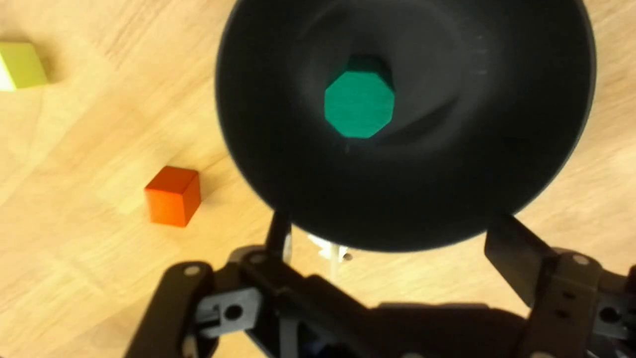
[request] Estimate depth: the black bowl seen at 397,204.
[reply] 24 centimetres.
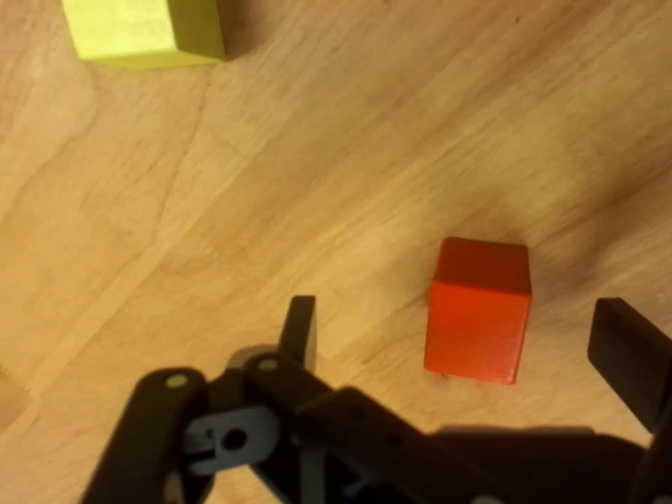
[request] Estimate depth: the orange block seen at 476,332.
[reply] 15 centimetres.
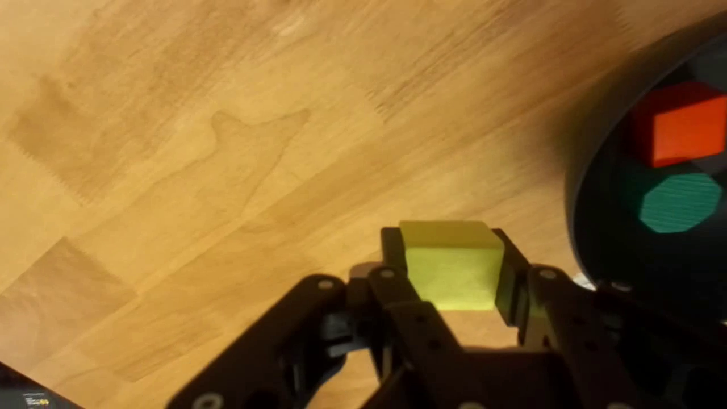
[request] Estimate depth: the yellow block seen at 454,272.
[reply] 15 centimetres.
